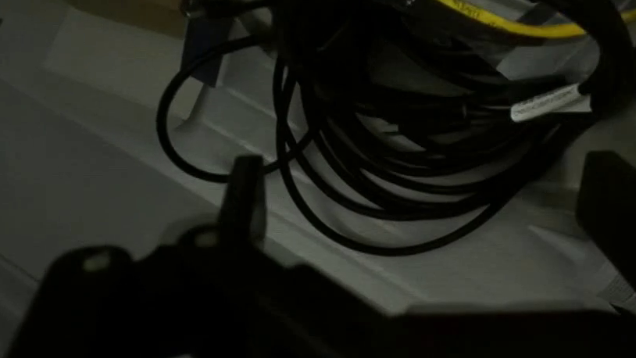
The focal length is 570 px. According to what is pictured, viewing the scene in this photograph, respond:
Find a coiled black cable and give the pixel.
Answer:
(611,51)

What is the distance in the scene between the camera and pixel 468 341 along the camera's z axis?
7.6 centimetres

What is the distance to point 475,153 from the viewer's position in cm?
29.8

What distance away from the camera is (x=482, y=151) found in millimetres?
297

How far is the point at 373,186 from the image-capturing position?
0.33 metres

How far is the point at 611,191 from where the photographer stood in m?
0.14

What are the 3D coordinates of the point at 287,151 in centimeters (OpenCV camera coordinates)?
(-1.9, -1.8, 35.7)

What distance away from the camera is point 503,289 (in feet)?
1.12

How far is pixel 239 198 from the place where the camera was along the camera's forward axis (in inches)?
5.14

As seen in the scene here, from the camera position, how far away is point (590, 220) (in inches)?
6.11

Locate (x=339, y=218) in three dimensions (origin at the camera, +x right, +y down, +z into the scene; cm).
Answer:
(1.4, 2.4, 35.9)
